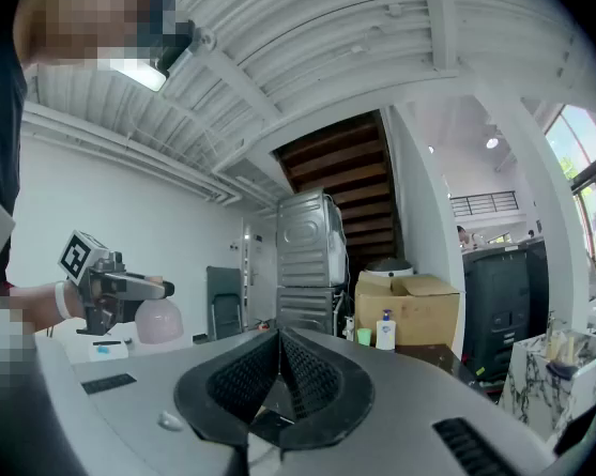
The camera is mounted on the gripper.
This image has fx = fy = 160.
closer: pixel (429,315) or pixel (204,131):
pixel (429,315)
depth reading for pixel (244,311):
257 cm
closer: pixel (322,187) or pixel (380,203):
pixel (322,187)
pixel (409,255) depth:
208 cm
depth of pixel (208,256):
226 cm
